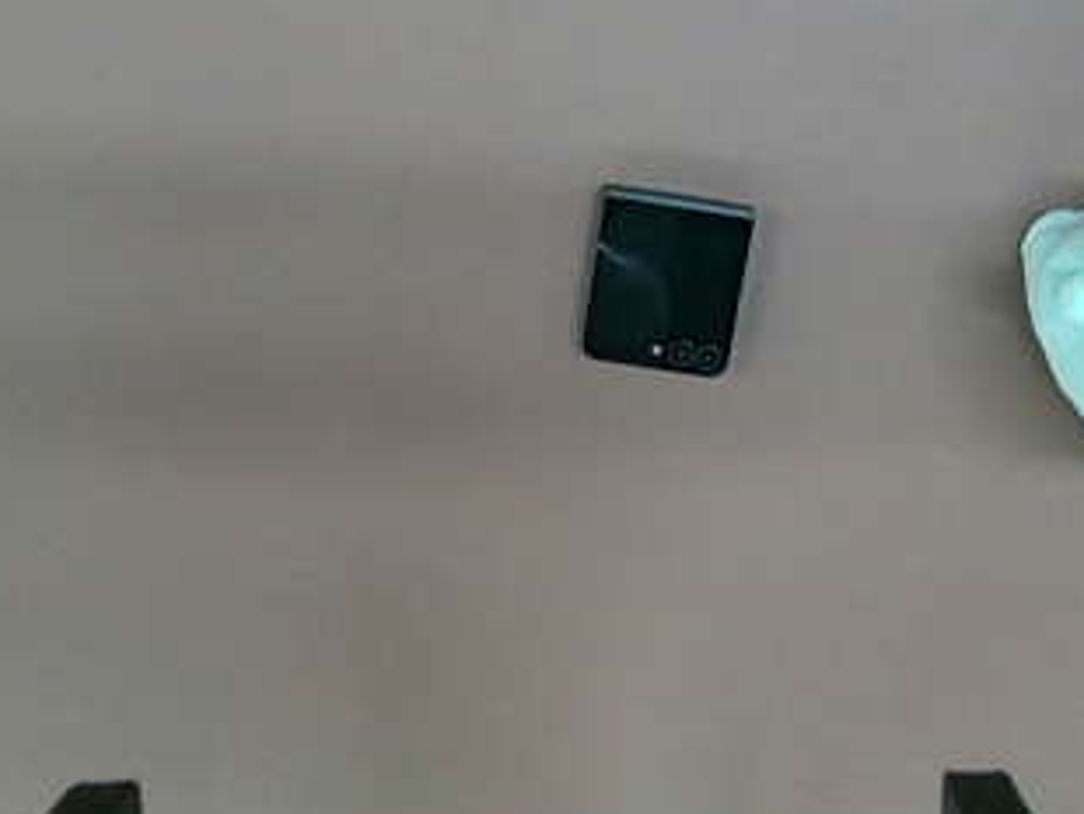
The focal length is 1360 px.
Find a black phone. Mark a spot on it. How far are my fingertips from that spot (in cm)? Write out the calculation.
Where the fingertips would meet: at (544, 801), depth ≈ 16.4 cm
Black phone: at (669, 249), depth ≈ 63.2 cm
Ahead = object depth - fingertip depth = 63.2 - 16.4 = 46.8 cm
Right of the fingertips ≈ 2.7 cm
Down from the fingertips ≈ -8.8 cm
Distance = sqrt(ahead^2 + right^2 + down^2) = sqrt(46.8^2 + 2.7^2 + (-8.8)^2) = 47.7 cm
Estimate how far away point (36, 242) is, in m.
0.649
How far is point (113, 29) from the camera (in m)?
0.623
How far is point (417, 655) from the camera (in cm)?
69.9
